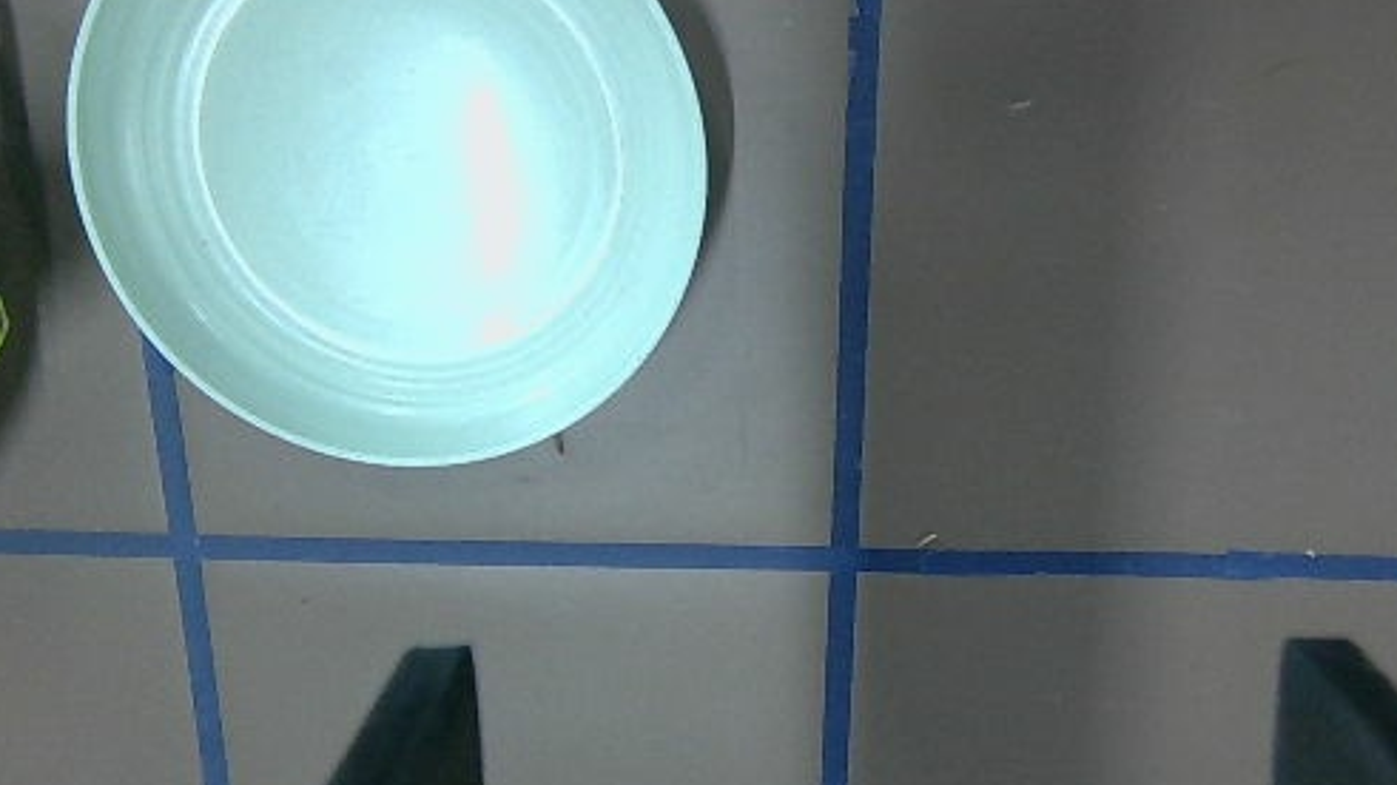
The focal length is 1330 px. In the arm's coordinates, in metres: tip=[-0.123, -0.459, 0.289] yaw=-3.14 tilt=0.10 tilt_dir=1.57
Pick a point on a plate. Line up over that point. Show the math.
Plate: at (388, 143)
Going straight down, the gripper lands at: (833, 202)
Gap right in the image ≈ -0.142 m
Gap up in the image ≈ 0.022 m
Image right, in the arm's axes = (cos(yaw), sin(yaw)) = (cos(-3.14), sin(-3.14)) = (-1.000, -0.002)
Image up, in the arm's axes = (-sin(yaw), cos(yaw)) = (0.002, -1.000)
Move = gap right · image right + gap up · image up = -0.142 · (-1.000, -0.002) + 0.022 · (0.002, -1.000) = (0.142, -0.022) m
Goal = tip + move = (-0.123, -0.459) + (0.142, -0.022) = (0.019, -0.481) m
Length of the move = √(0.142² + (-0.022)²) = 0.144 m
Already lined up (within 0.02 m)? 0.144 ≥ 0.02, so no
